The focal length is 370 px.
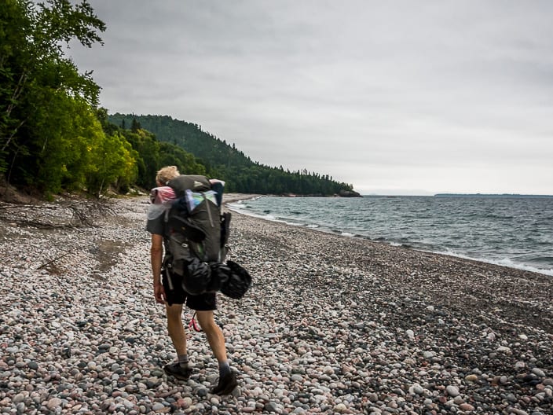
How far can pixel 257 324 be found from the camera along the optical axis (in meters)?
8.80

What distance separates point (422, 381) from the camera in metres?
6.52

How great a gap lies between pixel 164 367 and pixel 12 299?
454 centimetres

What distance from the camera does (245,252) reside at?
19.5 m

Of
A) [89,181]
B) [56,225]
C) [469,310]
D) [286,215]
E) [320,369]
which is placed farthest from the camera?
[286,215]

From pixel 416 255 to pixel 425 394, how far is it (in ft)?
59.3

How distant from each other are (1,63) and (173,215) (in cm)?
2492

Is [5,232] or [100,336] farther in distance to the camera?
[5,232]

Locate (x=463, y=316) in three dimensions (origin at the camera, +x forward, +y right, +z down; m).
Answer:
(10.36, 5.32, 3.10)

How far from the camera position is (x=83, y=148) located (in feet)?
131

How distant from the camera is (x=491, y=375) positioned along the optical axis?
684cm

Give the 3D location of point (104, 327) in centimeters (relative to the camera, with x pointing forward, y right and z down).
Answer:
(761, -345, 242)

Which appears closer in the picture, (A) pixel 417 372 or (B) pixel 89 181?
(A) pixel 417 372

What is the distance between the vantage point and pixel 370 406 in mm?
5656

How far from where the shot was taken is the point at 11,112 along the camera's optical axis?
25.3 meters

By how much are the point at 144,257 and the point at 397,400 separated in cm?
1222

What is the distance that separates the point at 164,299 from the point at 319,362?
337 centimetres

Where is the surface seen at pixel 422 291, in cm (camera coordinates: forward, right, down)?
(1338, 535, 307)

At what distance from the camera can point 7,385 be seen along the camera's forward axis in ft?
17.0

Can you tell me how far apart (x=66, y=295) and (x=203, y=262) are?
588 centimetres

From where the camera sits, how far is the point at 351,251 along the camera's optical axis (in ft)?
76.3

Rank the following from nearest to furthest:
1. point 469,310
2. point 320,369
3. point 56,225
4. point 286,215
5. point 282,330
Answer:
point 320,369
point 282,330
point 469,310
point 56,225
point 286,215

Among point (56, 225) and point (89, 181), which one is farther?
point (89, 181)
